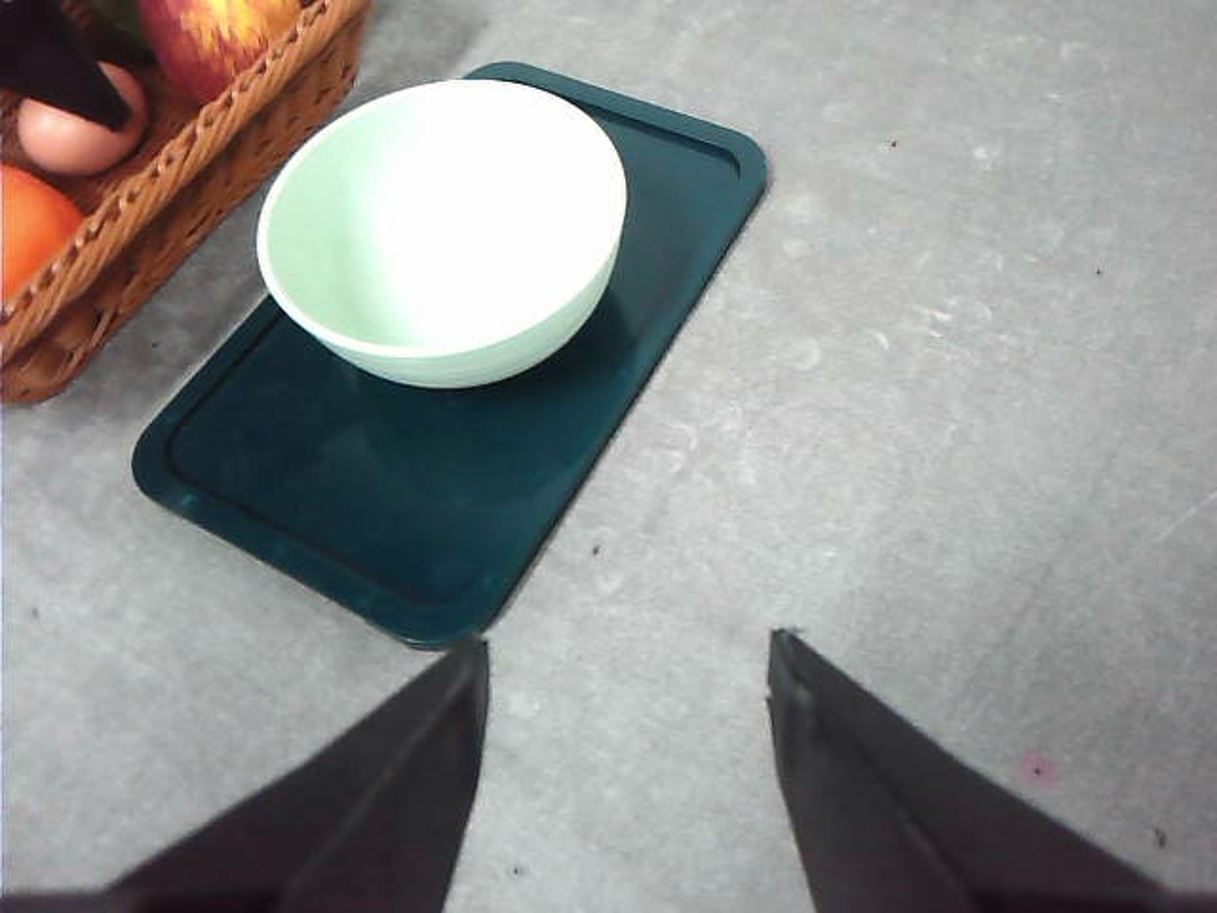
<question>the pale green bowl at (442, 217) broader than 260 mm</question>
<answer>no</answer>
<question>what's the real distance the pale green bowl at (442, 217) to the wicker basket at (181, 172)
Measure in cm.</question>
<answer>9.9 cm</answer>
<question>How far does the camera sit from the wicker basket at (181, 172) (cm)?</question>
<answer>33.4 cm</answer>
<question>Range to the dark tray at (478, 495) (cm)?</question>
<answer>32.0 cm</answer>
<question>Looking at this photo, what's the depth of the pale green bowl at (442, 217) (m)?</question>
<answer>0.364 m</answer>
